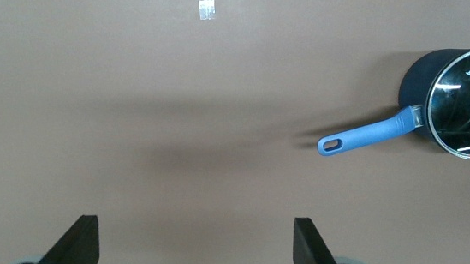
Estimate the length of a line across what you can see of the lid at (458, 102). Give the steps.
True size ≈ 15.2 cm
Edge pixels: (458, 57), (458, 156)
Size in pixels = 156 − 57 = 99 px
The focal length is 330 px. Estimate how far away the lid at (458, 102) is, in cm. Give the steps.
Depth = focal length × true size / size in pixels = 330 × 15.2 / 99 = 50.7 cm
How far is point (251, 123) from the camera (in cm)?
56.6
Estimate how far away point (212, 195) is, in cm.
58.6
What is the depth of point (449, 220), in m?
0.61
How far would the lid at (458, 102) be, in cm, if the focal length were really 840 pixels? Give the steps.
Depth = focal length × true size / size in pixels = 840 × 15.2 / 99 = 129.0 cm
